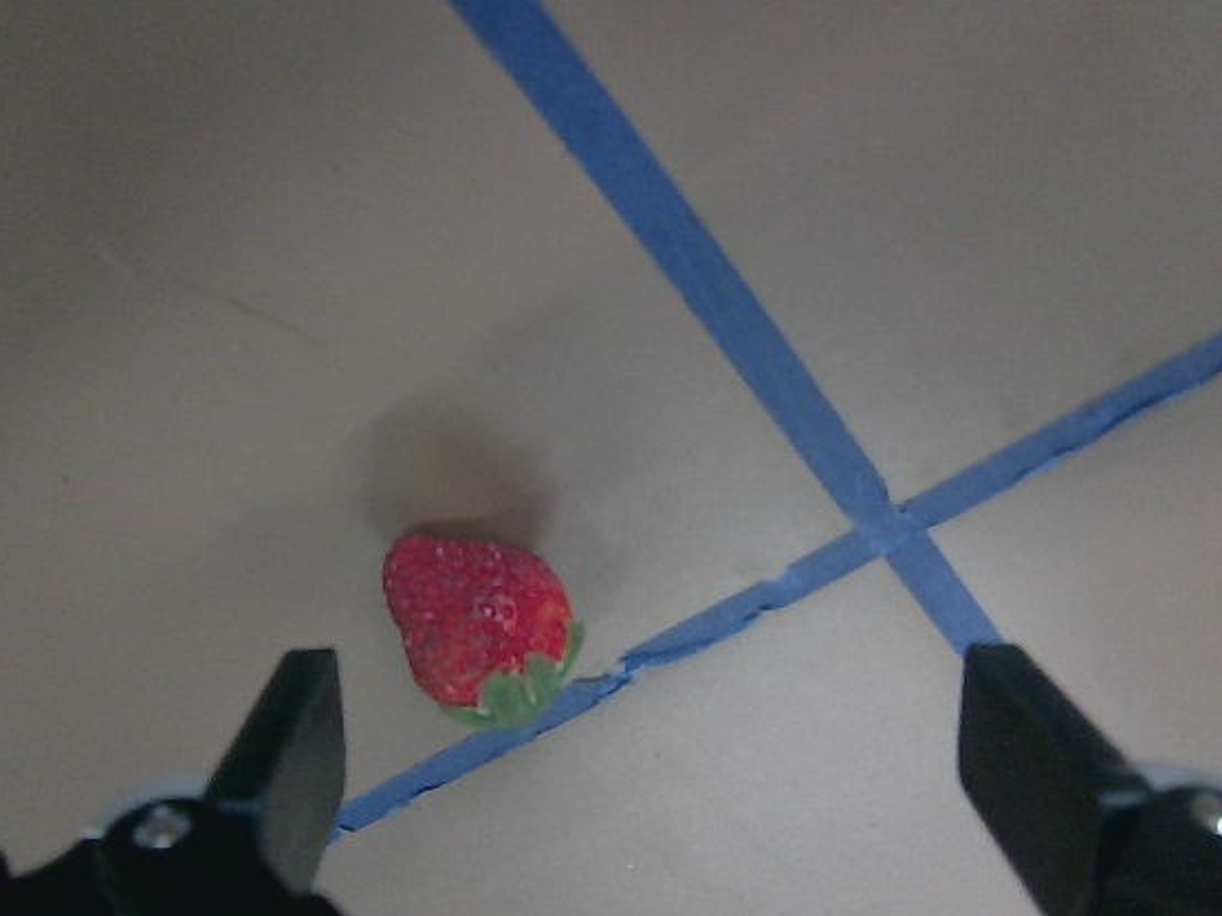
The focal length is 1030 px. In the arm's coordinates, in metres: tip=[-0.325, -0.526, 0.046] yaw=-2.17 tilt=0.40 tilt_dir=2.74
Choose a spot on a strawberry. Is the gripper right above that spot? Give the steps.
Strawberry: pixel (483, 613)
Going straight down, the gripper lands at: (618, 500)
Offset right in the picture: about -0.026 m
Offset up in the picture: about -0.004 m
Picture right, in the arm's axes = (cos(yaw), sin(yaw)) = (cos(-2.17), sin(-2.17)) = (-0.564, -0.826)
Picture up, in the arm's axes = (-sin(yaw), cos(yaw)) = (0.826, -0.564)
Move = offset right * picture right + offset up * picture up = -0.026 * (-0.564, -0.826) + (-0.004) * (0.826, -0.564) = (0.011, 0.024) m
Goal = tip + move = (-0.325, -0.526) + (0.011, 0.024) = (-0.314, -0.502) m
Length of the move = sqrt(0.011^2 + 0.024^2) = 0.026 m
Lined up (within 0.02 m)? 0.026 >= 0.02, so no
